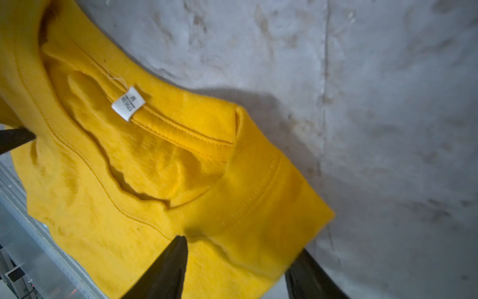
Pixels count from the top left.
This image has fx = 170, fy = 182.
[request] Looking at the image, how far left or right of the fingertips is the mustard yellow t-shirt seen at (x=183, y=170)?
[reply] That's 30 mm to the left.
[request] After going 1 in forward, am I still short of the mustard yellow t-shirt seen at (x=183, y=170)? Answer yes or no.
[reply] no
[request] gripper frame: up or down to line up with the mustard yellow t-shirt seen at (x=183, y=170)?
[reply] Shift up.
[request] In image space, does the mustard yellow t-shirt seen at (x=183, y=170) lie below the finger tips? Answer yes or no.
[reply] No.
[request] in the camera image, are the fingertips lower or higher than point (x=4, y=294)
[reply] The fingertips are higher in the camera image.
